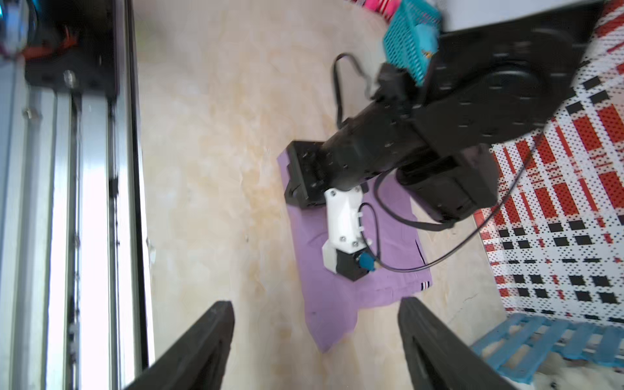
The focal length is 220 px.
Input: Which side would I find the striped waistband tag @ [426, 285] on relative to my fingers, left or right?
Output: right
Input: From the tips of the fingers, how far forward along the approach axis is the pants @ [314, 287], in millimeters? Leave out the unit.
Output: 176
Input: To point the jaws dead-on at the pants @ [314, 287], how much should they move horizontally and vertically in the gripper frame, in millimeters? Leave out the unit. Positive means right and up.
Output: (1, -180)
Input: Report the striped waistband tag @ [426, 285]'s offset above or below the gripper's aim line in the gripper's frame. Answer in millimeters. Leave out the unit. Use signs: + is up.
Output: -270
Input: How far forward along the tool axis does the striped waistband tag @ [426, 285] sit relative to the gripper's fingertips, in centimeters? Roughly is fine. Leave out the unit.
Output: 26
